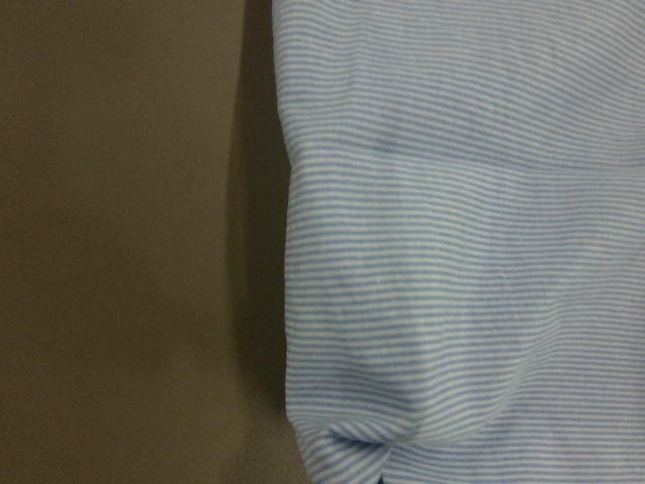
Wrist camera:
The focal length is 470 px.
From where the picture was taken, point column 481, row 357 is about 0.166 metres away.
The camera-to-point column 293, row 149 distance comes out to 0.150 metres.
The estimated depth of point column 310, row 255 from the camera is 0.146 metres.
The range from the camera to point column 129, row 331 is 0.171 metres.
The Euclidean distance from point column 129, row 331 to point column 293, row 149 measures 0.090 metres.
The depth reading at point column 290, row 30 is 0.155 metres.
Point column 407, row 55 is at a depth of 0.166 metres.
